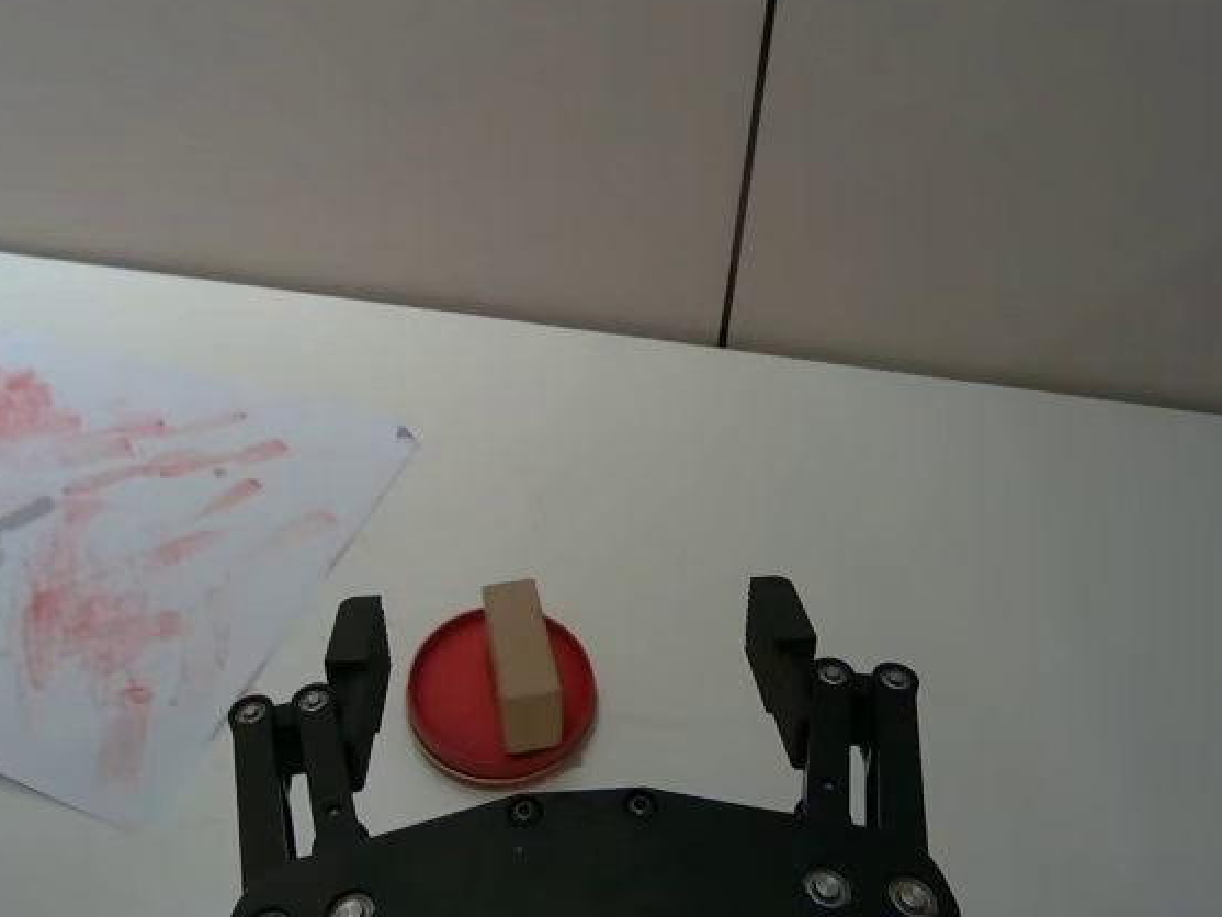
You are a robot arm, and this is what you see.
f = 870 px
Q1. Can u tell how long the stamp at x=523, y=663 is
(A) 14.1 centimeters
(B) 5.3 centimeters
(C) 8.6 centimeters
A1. (B) 5.3 centimeters

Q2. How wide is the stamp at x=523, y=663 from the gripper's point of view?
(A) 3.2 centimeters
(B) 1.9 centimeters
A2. (B) 1.9 centimeters

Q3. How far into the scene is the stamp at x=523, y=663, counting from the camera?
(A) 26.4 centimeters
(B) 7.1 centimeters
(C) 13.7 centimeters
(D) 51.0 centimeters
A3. (A) 26.4 centimeters

